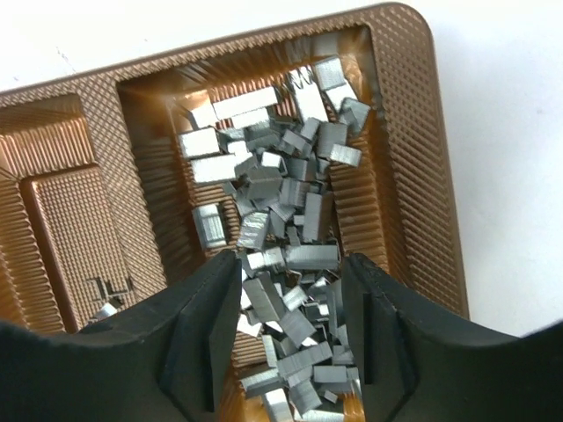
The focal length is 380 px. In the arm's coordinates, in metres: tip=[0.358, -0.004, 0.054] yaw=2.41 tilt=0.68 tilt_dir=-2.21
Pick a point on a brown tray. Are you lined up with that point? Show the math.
Brown tray: at (63, 193)
Where the gripper would land if lowered vertically: (297, 231)
Gap right in the image ≈ -0.124 m
Gap up in the image ≈ 0.017 m
Image right, in the arm's axes = (cos(yaw), sin(yaw)) = (cos(2.41), sin(2.41)) = (-0.744, 0.668)
Image up, in the arm's axes = (-sin(yaw), cos(yaw)) = (-0.668, -0.744)
Move = gap right * image right + gap up * image up = -0.124 * (-0.744, 0.668) + 0.017 * (-0.668, -0.744) = (0.081, -0.095) m
New position = tip + move = (0.358, -0.004) + (0.081, -0.095) = (0.439, -0.099) m
Distance to move = sqrt(0.081^2 + (-0.095)^2) = 0.125 m
Lined up (within 0.02 m)? 0.125 >= 0.02, so no
